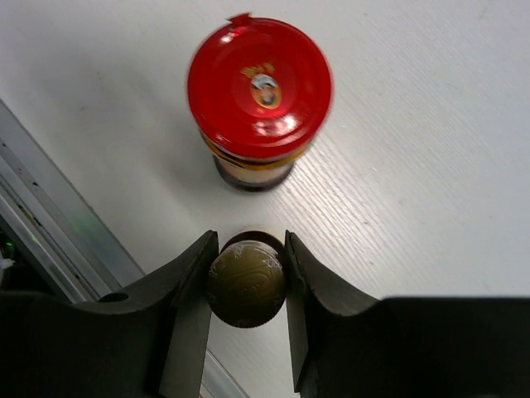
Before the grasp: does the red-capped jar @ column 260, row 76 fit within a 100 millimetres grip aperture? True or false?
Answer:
true
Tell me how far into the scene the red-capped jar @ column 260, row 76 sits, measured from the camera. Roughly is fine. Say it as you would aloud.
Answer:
one hundred forty-two millimetres
